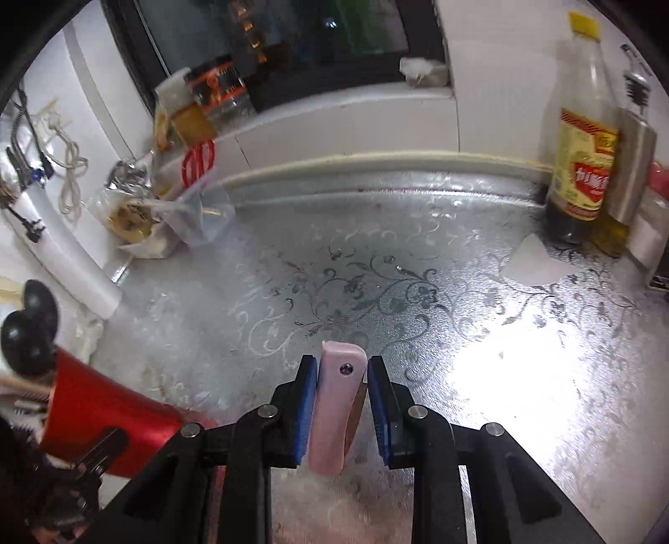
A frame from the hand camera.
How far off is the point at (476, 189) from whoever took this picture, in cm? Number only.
24.9
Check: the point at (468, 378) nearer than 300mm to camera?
yes
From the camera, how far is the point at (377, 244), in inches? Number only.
9.7
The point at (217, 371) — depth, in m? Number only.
0.208
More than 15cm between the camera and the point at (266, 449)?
no
